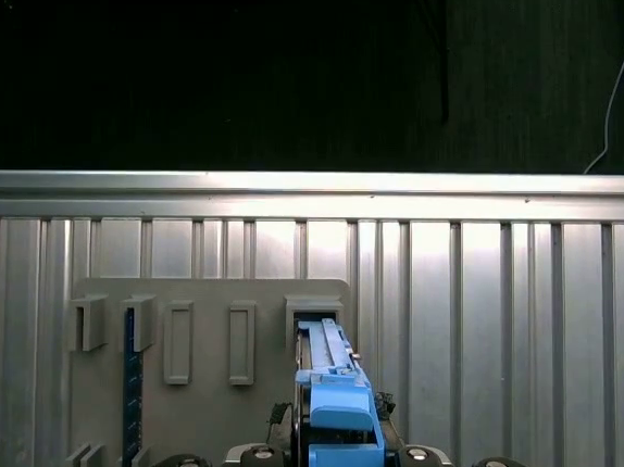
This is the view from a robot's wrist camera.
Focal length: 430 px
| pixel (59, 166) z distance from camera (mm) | 1081 |
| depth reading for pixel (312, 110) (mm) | 1092 |
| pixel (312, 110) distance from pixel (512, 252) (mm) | 839 |
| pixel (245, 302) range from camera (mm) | 312 |
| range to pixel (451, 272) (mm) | 335 |
